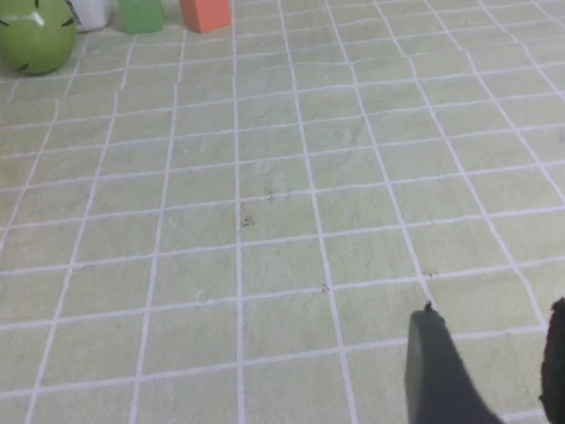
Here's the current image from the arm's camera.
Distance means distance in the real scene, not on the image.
Operator: how far between point x=225, y=398 and point x=365, y=52
Robot: Somewhere around 13.3 inches.
Operator: Estimate the camera's range to point x=321, y=374.
Robot: I'd say 9.8 inches.
Operator: In terms of distance to the camera, which is greater: point x=186, y=280 or point x=225, y=398?
Robot: Looks like point x=186, y=280.
Operator: Please tell me whether point x=52, y=321 or point x=115, y=106 is farther from the camera.
Robot: Point x=115, y=106 is more distant.
Operator: In terms of distance to the camera, which is greater: point x=126, y=277 or point x=365, y=52?
Robot: Point x=365, y=52 is farther.
